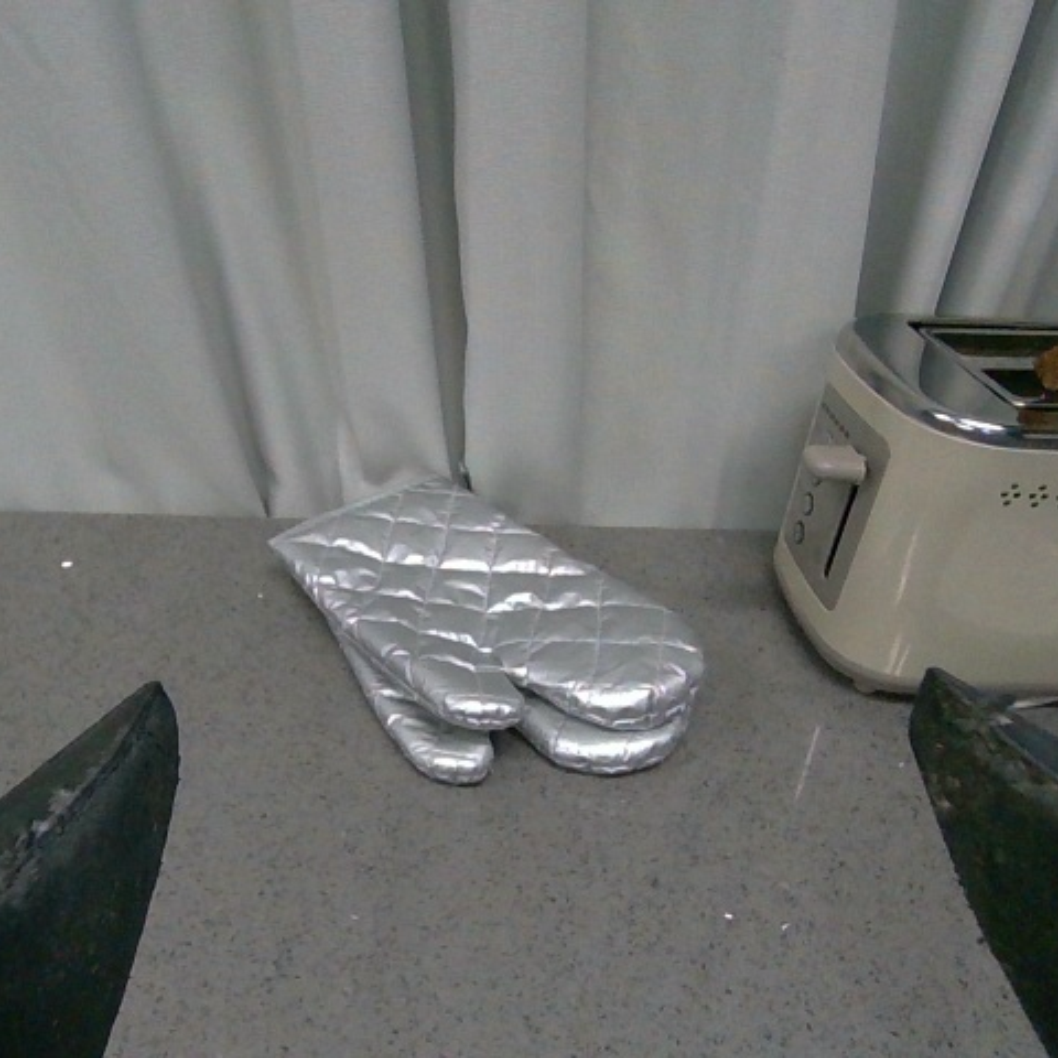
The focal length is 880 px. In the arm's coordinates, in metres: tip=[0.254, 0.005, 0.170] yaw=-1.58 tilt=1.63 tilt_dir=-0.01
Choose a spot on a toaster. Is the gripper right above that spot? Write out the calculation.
Toaster: at (957, 530)
Spot straight below the gripper: below the picture
Offset right in the picture: about 0.252 m
Offset up in the picture: about 0.317 m
Picture right, in the arm's axes = (cos(yaw), sin(yaw)) = (cos(-1.58), sin(-1.58)) = (-0.009, -1.000)
Picture up, in the arm's axes = (-sin(yaw), cos(yaw)) = (1.000, -0.009)
Move = offset right * picture right + offset up * picture up = 0.252 * (-0.009, -1.000) + 0.317 * (1.000, -0.009) = (0.315, -0.255) m
Target = tip + move = (0.254, 0.005) + (0.315, -0.255) = (0.569, -0.250) m
Distance to move = sqrt(0.315^2 + (-0.255)^2) = 0.405 m
Lined up (within 0.02 m)? 0.405 >= 0.02, so no
